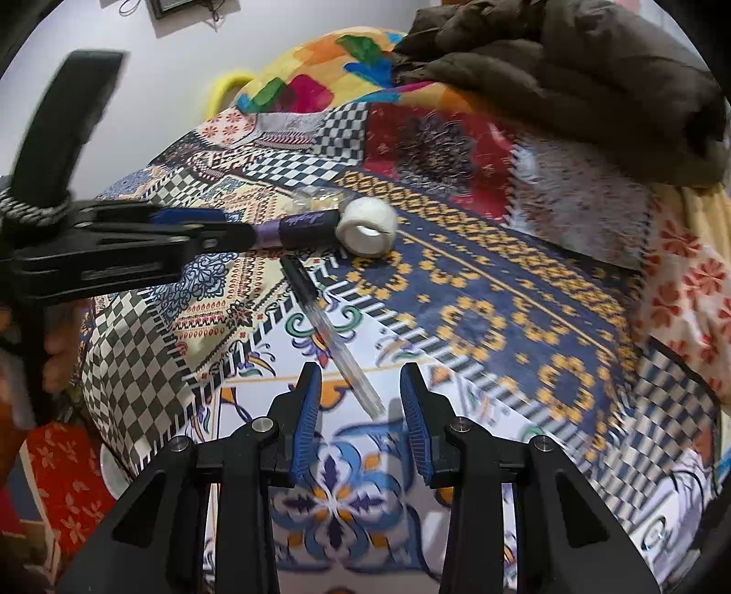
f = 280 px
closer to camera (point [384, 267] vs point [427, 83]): point [384, 267]
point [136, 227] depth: 4 inches
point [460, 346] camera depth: 6 inches
